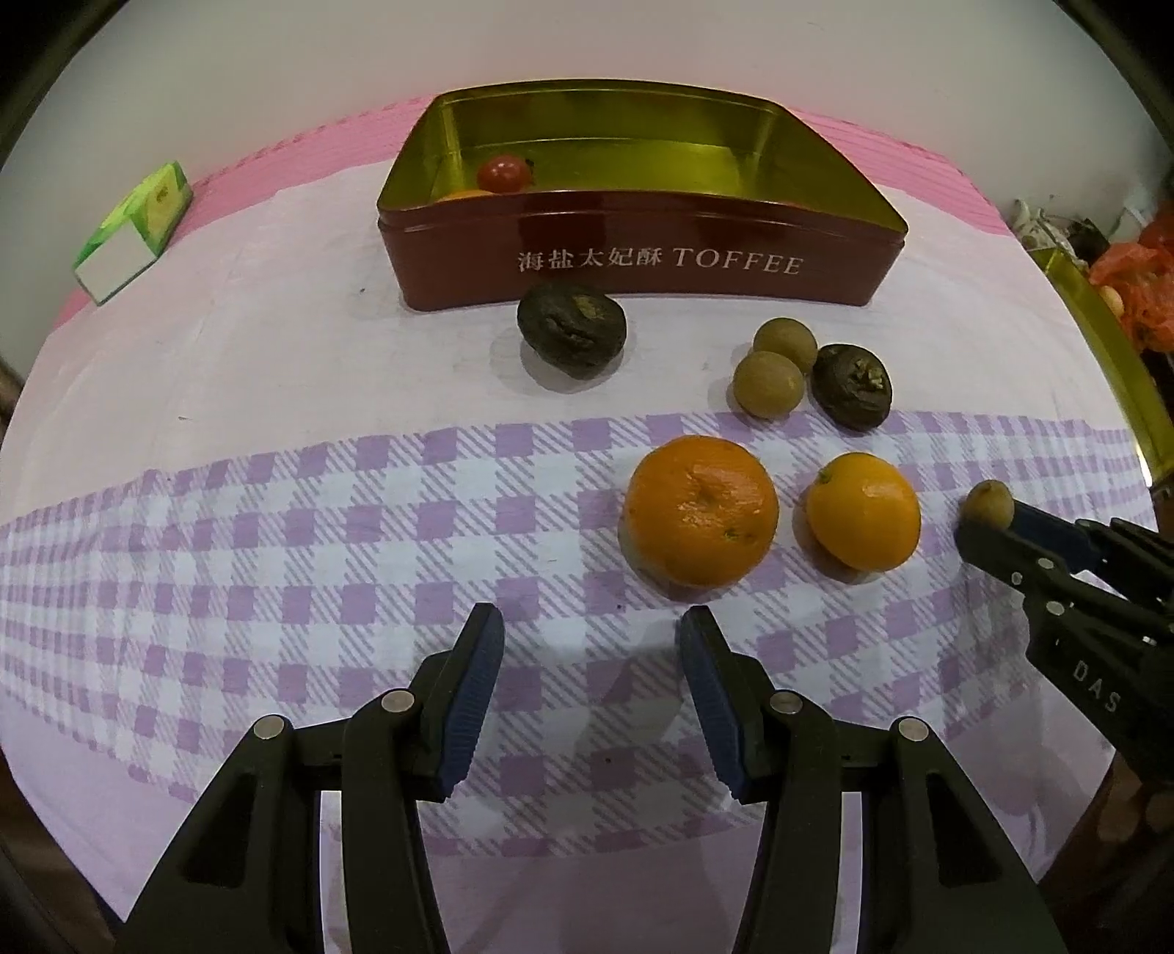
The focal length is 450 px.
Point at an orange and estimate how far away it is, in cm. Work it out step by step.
Pixel: (703, 501)
Edge pixels: (627, 493), (775, 530)
Apparent size = sqrt((775 - 627)^2 + (530 - 493)^2) = 153 px
Physical size: about 4.0 cm
Distance = focal length * physical size / apparent size = 450 * 4.0 / 153 = 11.8 cm
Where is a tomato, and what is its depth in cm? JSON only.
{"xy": [503, 173], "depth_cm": 18.5}
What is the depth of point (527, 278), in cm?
16.4
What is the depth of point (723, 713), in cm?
7.9
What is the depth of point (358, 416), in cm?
15.1
